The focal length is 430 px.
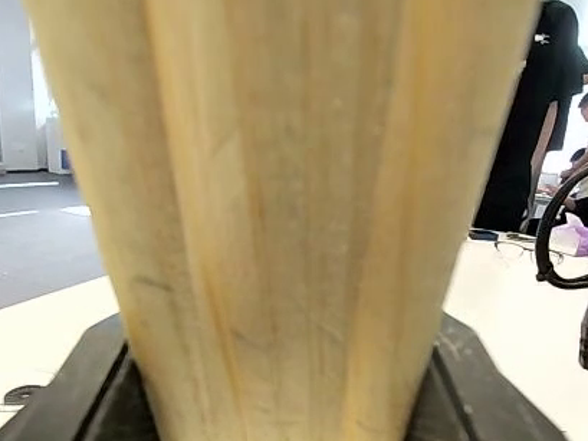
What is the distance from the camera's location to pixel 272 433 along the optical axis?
0.201 ft

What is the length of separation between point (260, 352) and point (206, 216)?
1.9 centimetres

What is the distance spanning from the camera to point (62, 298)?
0.49 meters

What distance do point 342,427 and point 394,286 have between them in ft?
0.08

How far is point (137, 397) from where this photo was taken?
62 mm

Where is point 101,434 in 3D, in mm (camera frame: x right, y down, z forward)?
(-25, 27, 53)

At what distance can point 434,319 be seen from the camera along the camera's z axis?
5.8 cm

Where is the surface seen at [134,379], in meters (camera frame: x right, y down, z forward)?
(-0.024, 0.024, 0.062)

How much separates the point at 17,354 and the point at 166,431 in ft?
1.24

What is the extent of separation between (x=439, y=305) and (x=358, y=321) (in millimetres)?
11

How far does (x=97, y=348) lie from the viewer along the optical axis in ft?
0.21

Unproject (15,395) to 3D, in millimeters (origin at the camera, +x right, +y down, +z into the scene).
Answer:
(-205, 129, 305)

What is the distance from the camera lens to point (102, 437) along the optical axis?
5.3 cm

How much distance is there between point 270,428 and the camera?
0.06 meters

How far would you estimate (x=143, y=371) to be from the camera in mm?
62

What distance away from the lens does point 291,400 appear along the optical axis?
0.06m
